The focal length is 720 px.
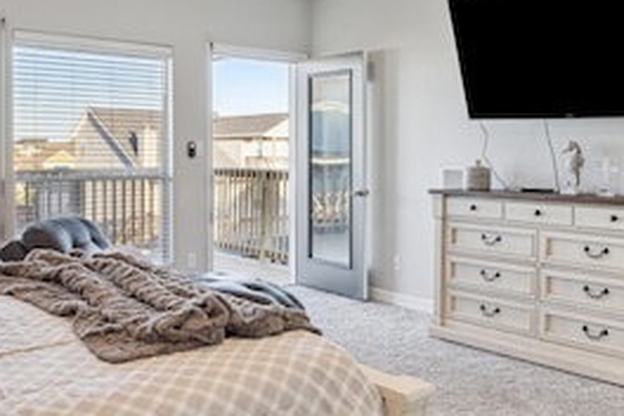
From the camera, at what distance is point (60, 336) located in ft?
6.75

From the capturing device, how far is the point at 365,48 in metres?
5.84

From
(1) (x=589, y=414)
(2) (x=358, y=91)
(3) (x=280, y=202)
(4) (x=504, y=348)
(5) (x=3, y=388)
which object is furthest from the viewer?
(3) (x=280, y=202)

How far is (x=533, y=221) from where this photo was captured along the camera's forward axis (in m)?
4.14

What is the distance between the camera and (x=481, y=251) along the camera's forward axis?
4.46m

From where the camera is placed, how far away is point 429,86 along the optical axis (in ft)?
17.6

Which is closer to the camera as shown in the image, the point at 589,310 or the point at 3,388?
the point at 3,388

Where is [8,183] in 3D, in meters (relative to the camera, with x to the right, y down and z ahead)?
(-1.98, -0.18, 4.78)

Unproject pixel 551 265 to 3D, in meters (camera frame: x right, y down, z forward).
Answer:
(1.38, 0.32, 4.07)

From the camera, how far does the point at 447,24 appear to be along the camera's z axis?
5155 millimetres

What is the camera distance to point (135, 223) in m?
5.46

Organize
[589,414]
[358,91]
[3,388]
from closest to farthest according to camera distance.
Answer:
1. [3,388]
2. [589,414]
3. [358,91]

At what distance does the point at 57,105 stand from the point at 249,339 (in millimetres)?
3629

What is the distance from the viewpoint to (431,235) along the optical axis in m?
5.44

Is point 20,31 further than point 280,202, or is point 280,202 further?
point 280,202

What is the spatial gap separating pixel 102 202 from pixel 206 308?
3.54m

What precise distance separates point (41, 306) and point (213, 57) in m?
3.64

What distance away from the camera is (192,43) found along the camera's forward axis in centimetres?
554

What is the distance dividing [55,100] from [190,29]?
1.17m

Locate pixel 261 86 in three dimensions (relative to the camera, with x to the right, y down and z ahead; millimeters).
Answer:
(-543, -1339, 7715)

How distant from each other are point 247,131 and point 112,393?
741 centimetres

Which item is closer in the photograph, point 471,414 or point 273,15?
point 471,414

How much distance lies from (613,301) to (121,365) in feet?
9.53
